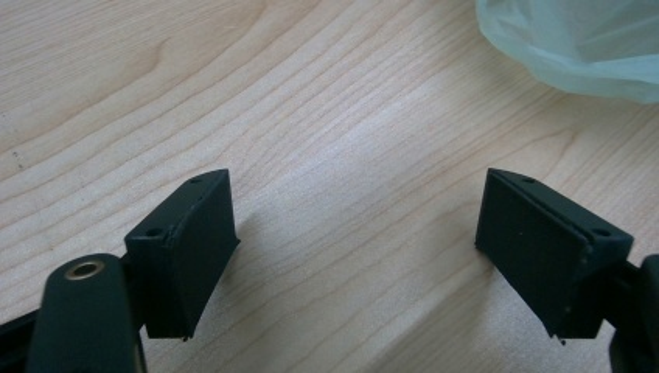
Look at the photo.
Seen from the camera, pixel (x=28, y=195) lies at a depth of 0.110 meters.
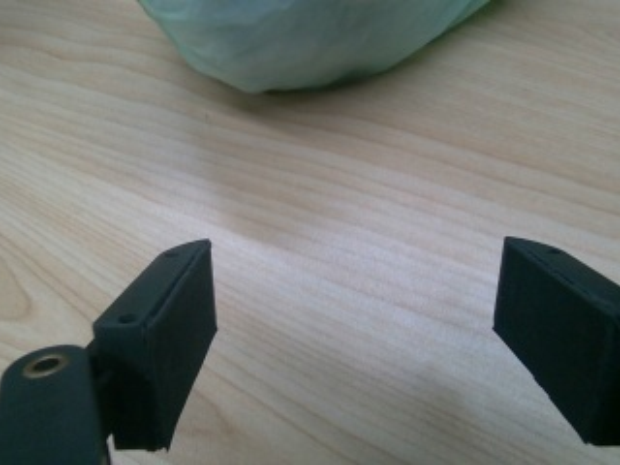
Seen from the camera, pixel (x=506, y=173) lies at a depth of 0.160 meters.
